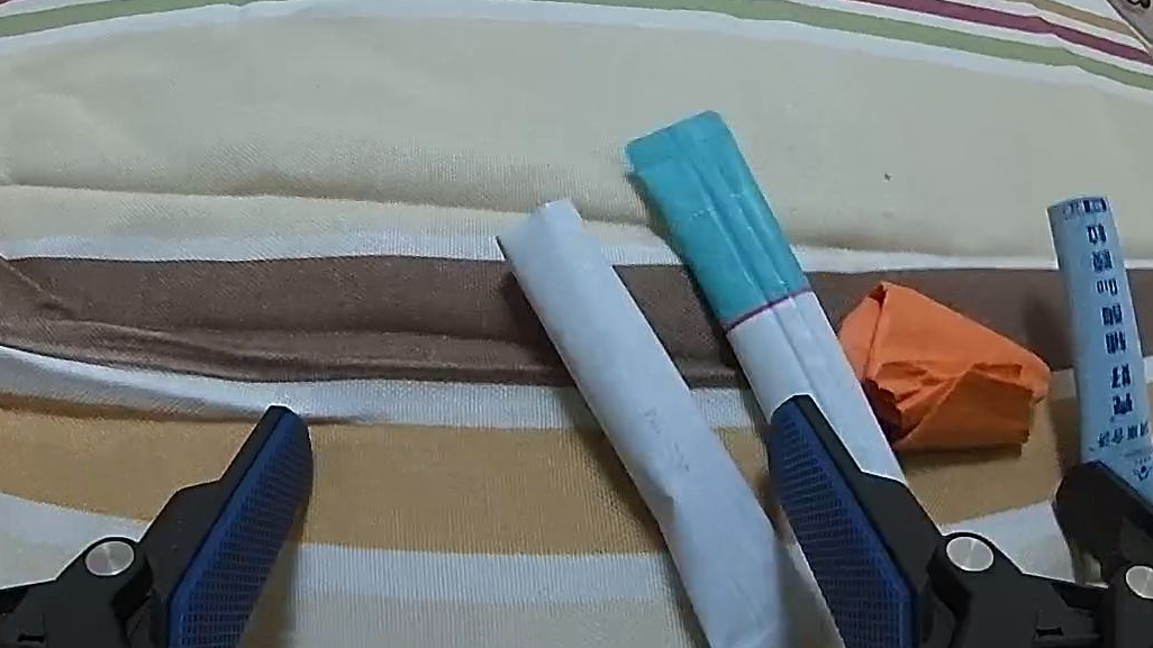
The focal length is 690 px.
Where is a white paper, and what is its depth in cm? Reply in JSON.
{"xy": [718, 532], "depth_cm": 10.8}
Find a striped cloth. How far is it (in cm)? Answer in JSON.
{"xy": [107, 157], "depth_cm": 15.1}
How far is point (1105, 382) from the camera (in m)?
0.113
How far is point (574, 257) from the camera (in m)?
0.127
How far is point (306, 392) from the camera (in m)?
0.123
